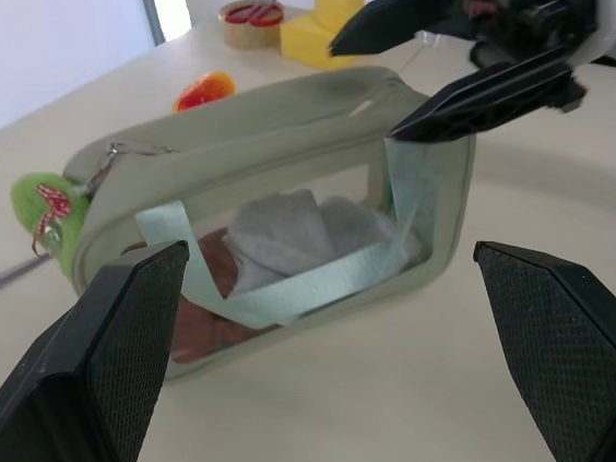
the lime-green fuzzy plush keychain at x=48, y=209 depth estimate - 23.2 centimeters
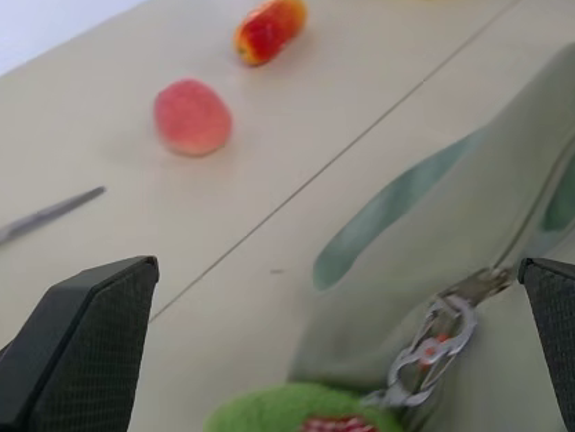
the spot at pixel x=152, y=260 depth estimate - 10.0 centimeters
